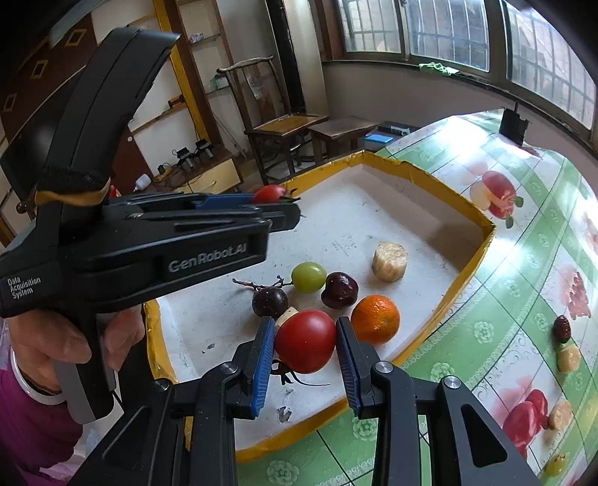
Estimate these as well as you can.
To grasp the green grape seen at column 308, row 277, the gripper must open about 3 cm.
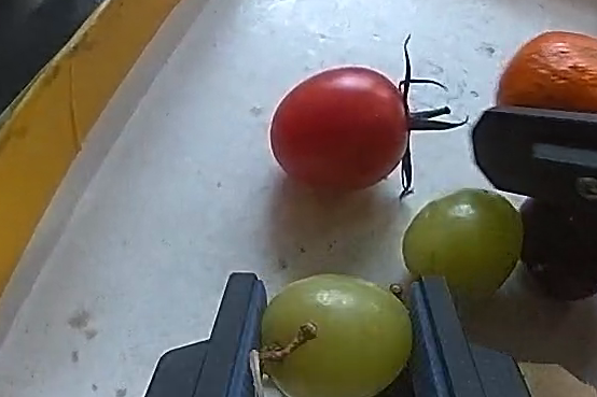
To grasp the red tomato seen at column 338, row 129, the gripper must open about 3 cm.
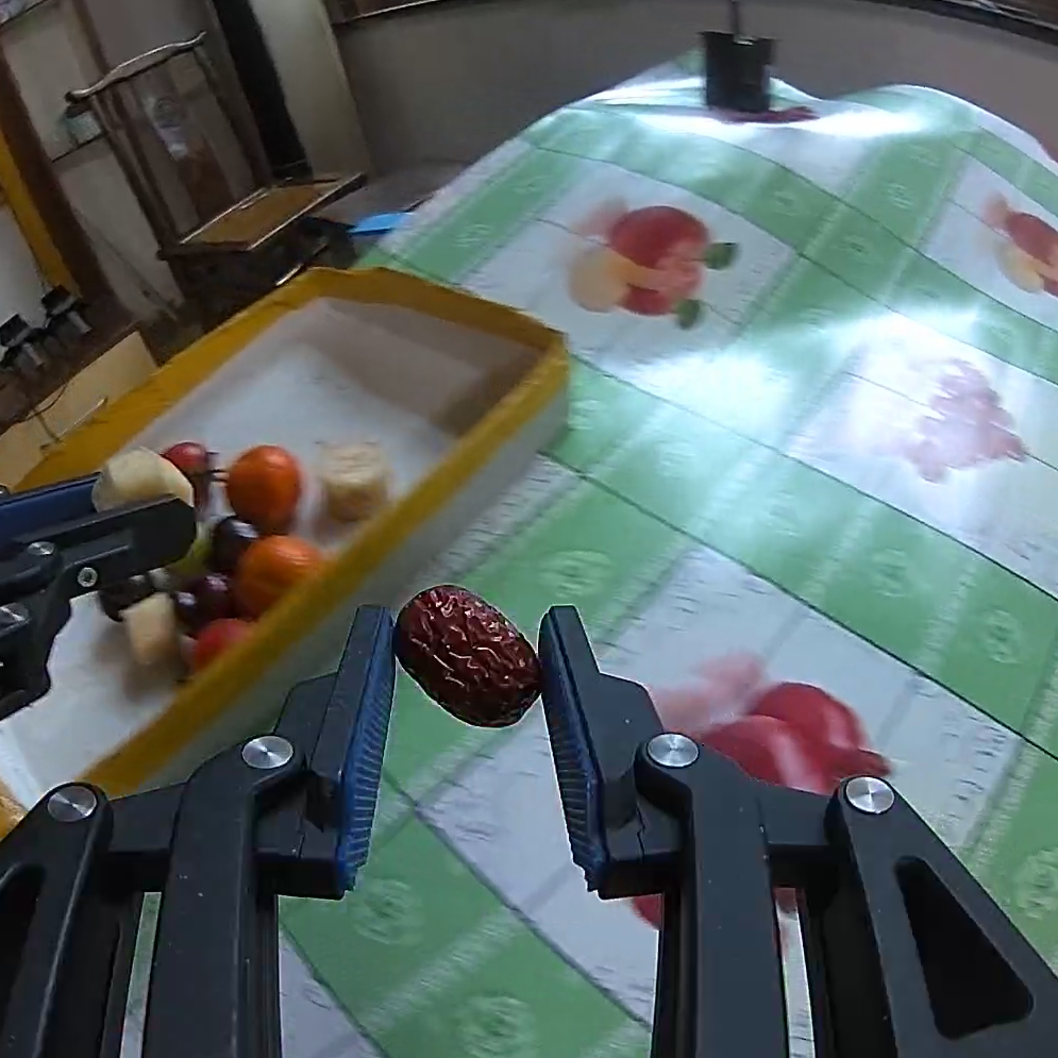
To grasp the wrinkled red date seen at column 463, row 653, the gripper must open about 2 cm.
